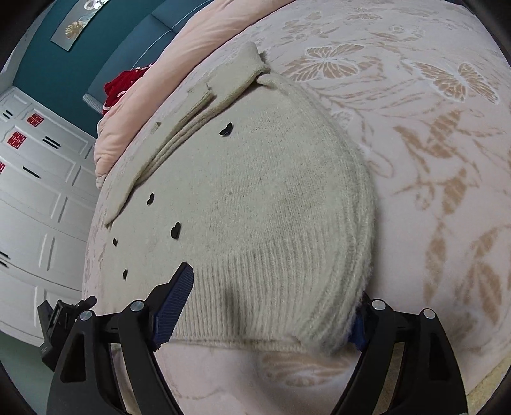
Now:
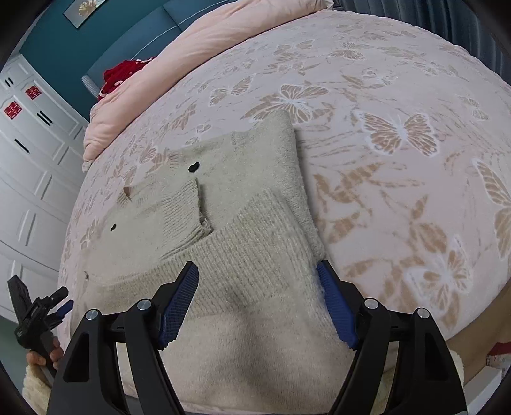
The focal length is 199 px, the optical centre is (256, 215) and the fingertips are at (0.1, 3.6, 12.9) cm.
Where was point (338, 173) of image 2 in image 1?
[422, 122]
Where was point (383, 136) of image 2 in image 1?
[446, 83]
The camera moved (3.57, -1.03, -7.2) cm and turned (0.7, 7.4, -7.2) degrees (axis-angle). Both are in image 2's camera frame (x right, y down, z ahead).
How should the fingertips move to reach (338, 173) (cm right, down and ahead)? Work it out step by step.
In image 1: (422, 122)
Lens distortion: too large to triangulate
Estimated depth ≈ 18.6 cm
Right of the camera ≈ 8.3 cm
Down from the camera ≈ -4.2 cm
Offset = (right, down, depth) - fingertips = (8.3, -4.2, 18.6) - (0.1, 3.6, 12.9) = (8.2, -7.8, 5.7) cm
If I closed now, would that point be between the fingertips? no
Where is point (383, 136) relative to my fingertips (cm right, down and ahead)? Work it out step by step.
In image 1: (446, 83)
Lens distortion: too large to triangulate
Estimated depth ≈ 18.2 cm
Right of the camera ≈ 14.7 cm
Down from the camera ≈ -9.1 cm
Offset = (right, down, depth) - fingertips = (14.7, -9.1, 18.2) - (0.1, 3.6, 12.9) = (14.6, -12.7, 5.3) cm
If I closed now, would that point be between the fingertips? no
